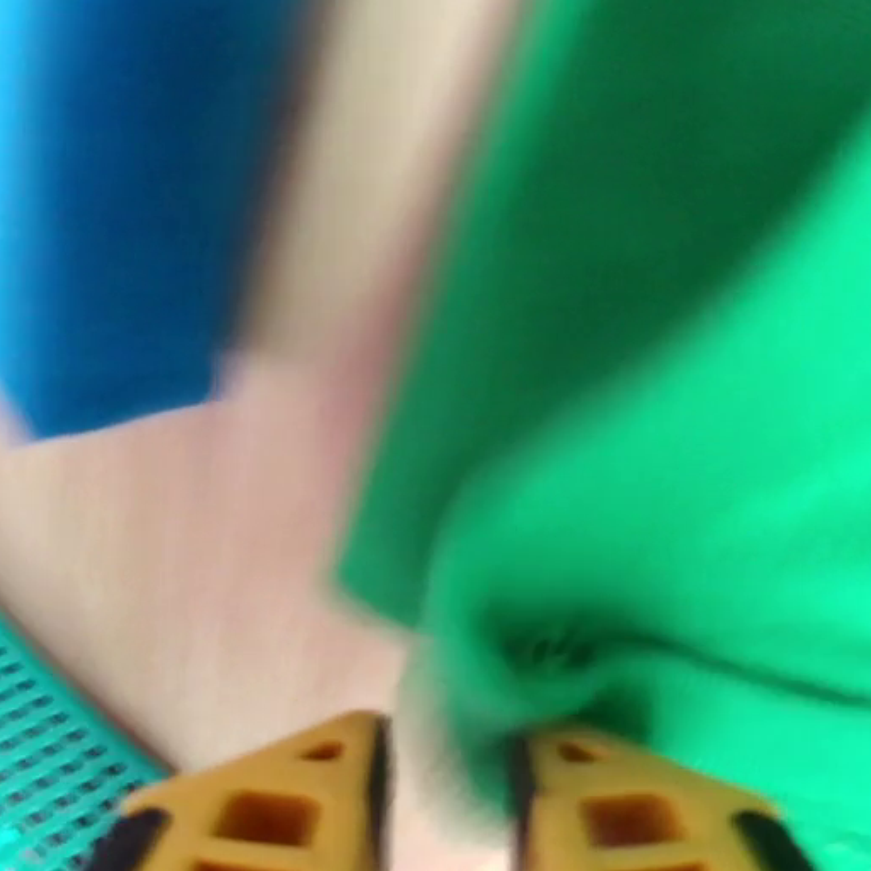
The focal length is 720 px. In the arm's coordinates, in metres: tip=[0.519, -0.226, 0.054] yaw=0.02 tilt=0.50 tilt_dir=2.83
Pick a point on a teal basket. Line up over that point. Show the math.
Teal basket: at (0, 778)
Spot straight below the gripper: (558, 590)
Gap right in the picture ≈ -0.161 m
Gap up in the picture ≈ -0.111 m
Picture right, in the arm's axes = (cos(yaw), sin(yaw)) = (cos(0.02), sin(0.02)) = (1.000, 0.020)
Picture up, in the arm's axes = (-sin(yaw), cos(yaw)) = (-0.020, 1.000)
Move = gap right × picture right + gap up × picture up = -0.161 × (1.000, 0.020) + (-0.111) × (-0.020, 1.000) = (-0.159, -0.114) m
Target = tip + move = (0.519, -0.226) + (-0.159, -0.114) = (0.360, -0.340) m
Length of the move = √((-0.159)² + (-0.114)²) = 0.196 m
Already lined up (within 0.02 m)? 0.196 ≥ 0.02, so no
